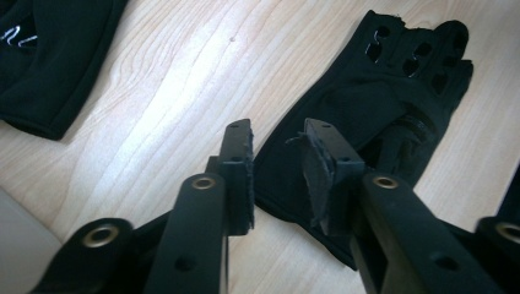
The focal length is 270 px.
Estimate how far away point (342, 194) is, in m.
0.083
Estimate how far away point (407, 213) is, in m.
0.063
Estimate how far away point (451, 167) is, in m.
0.198
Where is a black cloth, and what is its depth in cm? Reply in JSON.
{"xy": [386, 93], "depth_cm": 19.1}
